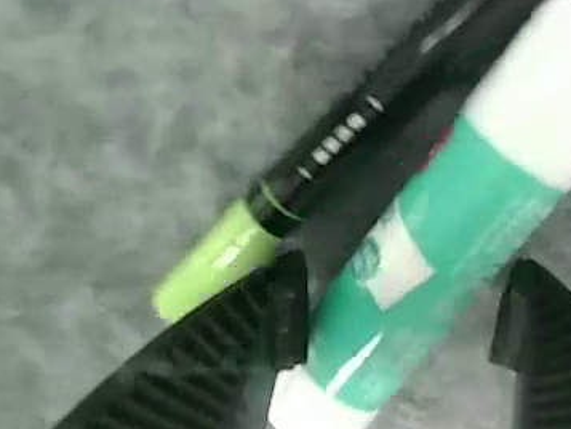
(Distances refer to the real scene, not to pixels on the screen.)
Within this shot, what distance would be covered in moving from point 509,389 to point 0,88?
0.115m

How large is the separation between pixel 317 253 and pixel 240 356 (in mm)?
38

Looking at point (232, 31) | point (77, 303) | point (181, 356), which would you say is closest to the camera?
point (181, 356)

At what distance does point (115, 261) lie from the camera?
0.501ft

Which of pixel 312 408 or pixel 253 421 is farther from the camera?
pixel 312 408

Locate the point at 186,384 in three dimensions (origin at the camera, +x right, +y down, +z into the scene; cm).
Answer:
(-1.3, 2.3, 10.3)

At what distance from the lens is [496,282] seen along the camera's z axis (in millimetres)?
137

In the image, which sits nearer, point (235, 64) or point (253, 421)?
point (253, 421)

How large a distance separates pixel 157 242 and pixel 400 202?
0.053 metres

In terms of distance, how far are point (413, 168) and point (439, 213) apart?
0.061 ft

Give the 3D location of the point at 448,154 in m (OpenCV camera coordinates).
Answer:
(0.026, -0.009, 0.114)

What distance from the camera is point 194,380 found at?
104mm

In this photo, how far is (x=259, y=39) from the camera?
12.8 centimetres

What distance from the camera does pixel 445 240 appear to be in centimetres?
11.5

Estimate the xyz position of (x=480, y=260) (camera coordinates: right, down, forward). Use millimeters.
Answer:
(31, 7, 115)

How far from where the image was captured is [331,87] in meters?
0.129

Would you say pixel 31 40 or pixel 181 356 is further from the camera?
pixel 31 40

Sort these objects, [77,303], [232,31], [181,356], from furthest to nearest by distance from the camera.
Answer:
[77,303]
[232,31]
[181,356]

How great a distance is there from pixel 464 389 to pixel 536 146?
61 millimetres

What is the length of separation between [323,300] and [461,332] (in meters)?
0.029

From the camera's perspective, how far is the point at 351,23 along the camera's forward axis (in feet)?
0.404

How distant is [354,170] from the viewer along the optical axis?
130mm

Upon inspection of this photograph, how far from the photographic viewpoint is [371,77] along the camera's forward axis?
0.121 m
